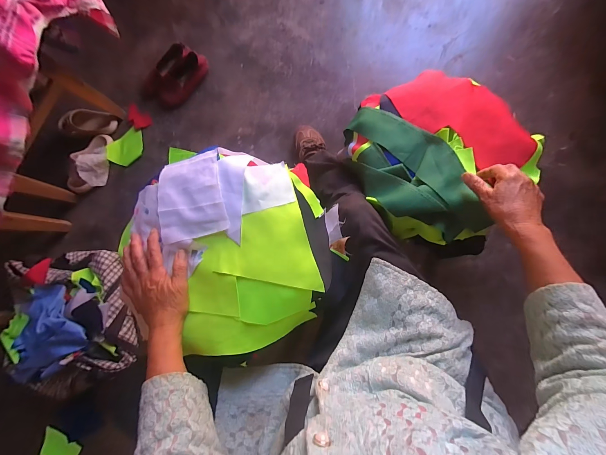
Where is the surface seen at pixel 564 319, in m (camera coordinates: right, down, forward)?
(0.311, 0.109, 0.322)

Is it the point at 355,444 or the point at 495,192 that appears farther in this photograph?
the point at 495,192

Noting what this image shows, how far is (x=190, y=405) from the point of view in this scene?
0.352 m

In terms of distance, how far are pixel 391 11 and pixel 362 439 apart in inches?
47.18

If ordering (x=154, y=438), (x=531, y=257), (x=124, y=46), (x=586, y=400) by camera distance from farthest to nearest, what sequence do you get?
(x=124, y=46)
(x=531, y=257)
(x=154, y=438)
(x=586, y=400)

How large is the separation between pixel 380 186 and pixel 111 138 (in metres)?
0.981

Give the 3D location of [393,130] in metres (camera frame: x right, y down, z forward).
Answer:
(0.180, -0.195, 0.537)

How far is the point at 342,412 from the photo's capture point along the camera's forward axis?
0.960ft

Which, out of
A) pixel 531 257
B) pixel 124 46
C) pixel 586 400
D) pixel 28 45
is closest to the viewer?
pixel 586 400

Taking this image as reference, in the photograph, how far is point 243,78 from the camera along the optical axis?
37.24 inches

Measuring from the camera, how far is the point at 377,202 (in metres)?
0.502

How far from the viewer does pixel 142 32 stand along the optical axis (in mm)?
962

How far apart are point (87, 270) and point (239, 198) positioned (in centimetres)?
77.3

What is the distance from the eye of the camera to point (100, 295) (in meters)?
0.827

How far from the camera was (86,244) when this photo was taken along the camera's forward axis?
0.949 metres

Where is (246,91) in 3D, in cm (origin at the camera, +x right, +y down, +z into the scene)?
(-19.9, -47.7, 94.0)

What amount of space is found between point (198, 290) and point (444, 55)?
103.8 cm

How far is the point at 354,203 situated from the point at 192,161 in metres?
0.293

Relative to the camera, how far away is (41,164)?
107.3 centimetres

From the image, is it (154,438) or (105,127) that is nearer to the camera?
(154,438)

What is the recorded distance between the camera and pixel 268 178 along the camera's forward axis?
441mm

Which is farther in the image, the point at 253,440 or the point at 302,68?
the point at 302,68

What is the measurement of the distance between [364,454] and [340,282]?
0.259 metres
